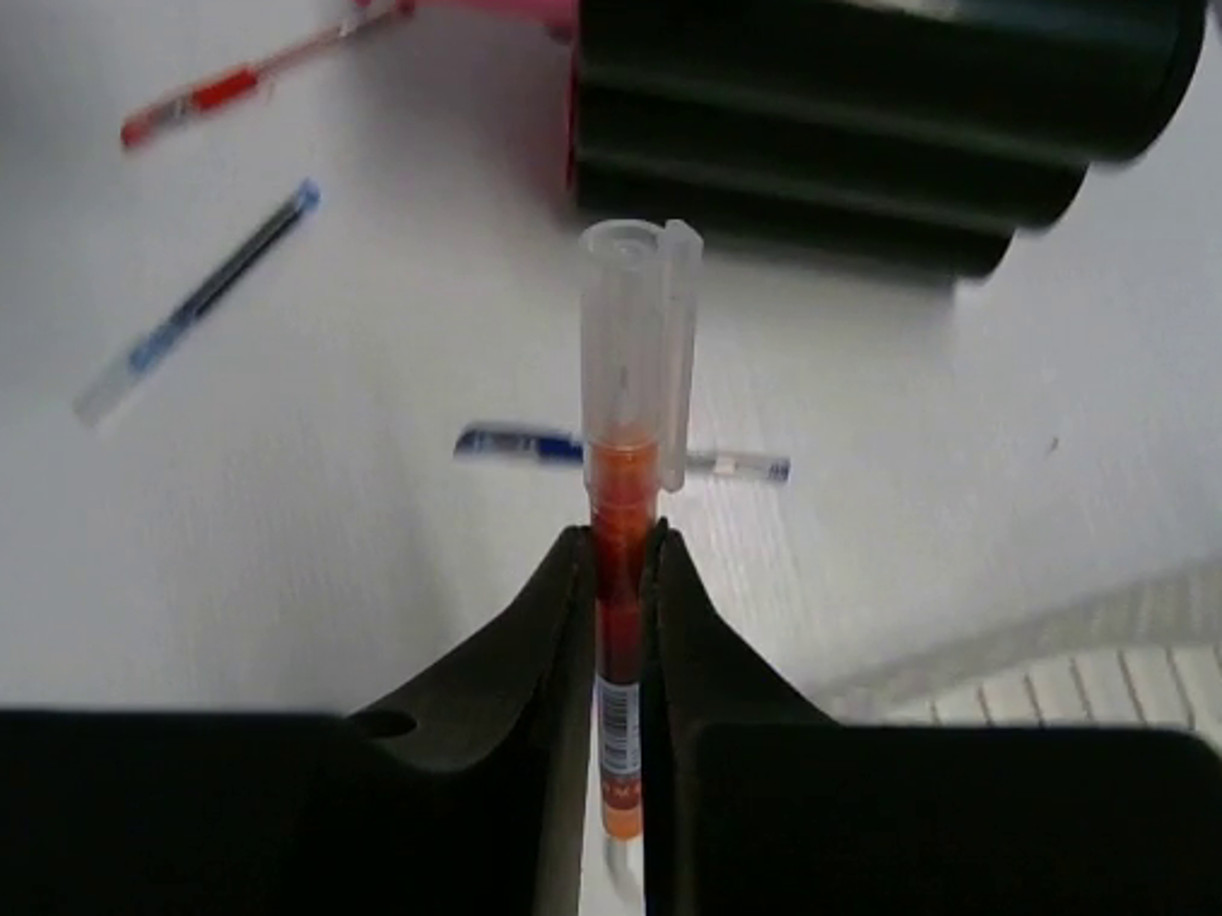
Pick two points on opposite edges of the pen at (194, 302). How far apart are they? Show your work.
Actual span ≈ 14.6 cm
Edge pixels: (81, 419), (312, 182)
Span in the image = √((312 - 81)² + (419 - 182)²) = 331 px
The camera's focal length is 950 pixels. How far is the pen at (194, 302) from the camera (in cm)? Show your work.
Distance = focal length × actual span / span in the image = 950 × 14.6 / 331 = 41.9 cm
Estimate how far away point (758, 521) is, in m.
0.433
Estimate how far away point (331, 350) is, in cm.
42.6
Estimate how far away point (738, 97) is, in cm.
30.8
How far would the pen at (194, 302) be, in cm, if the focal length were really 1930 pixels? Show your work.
Distance = focal length × actual span / span in the image = 1930 × 14.6 / 331 = 85.1 cm
